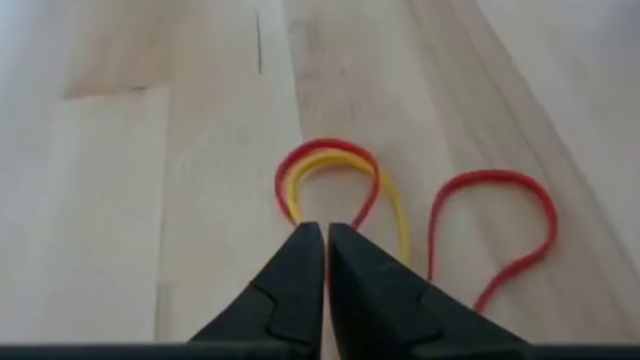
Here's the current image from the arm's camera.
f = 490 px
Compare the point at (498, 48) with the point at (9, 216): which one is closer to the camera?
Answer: the point at (9, 216)
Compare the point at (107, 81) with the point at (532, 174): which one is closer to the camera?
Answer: the point at (532, 174)
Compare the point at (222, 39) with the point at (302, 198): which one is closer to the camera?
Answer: the point at (302, 198)
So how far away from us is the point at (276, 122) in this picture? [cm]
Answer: 16.1 centimeters
